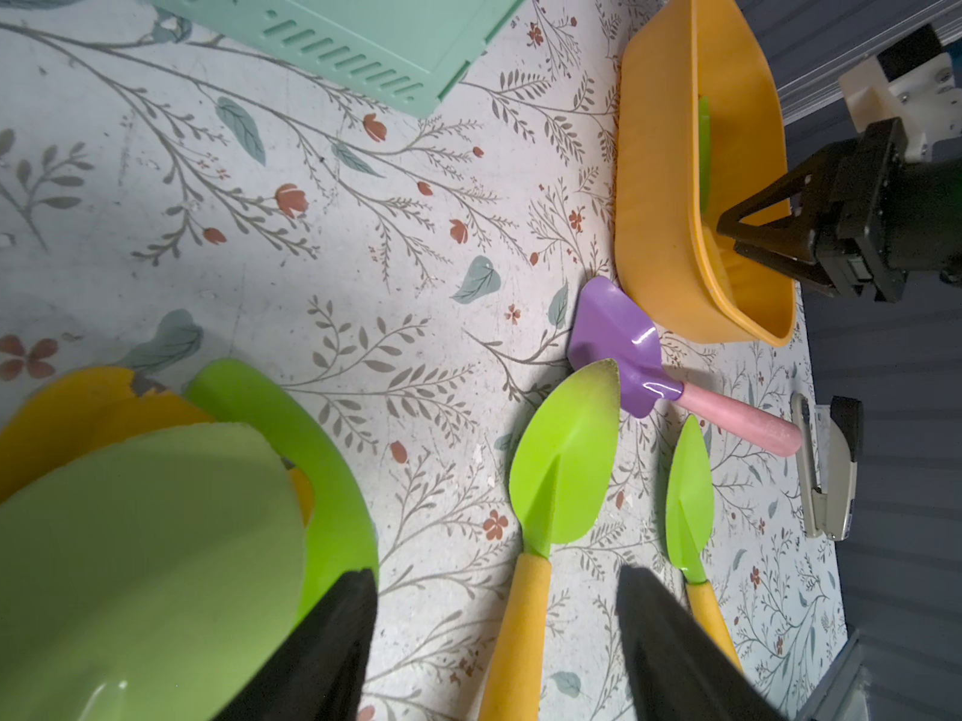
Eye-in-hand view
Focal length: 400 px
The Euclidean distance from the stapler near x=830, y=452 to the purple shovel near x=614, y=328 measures 361 mm.
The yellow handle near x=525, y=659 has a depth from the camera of 169 mm.
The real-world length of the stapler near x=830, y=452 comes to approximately 135 mm.
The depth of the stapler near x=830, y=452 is 443 mm.
